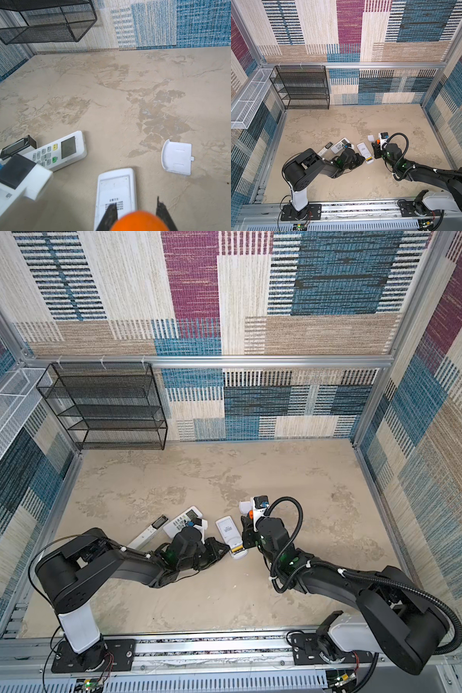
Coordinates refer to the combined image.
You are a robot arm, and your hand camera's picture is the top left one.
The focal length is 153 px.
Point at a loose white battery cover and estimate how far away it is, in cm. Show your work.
Location: (176, 158)
Opposite edges: (161, 154), (193, 160)
Span in pixels = √((193 − 161)² + (160 − 154)²) = 33 px
True span ≈ 4.8 cm
Distance = focal length × true span ÷ span in pixels = 153 × 4.8 ÷ 33 = 22.3 cm
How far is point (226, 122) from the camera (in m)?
0.256
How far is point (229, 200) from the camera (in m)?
0.188
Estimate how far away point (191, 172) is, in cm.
21.7
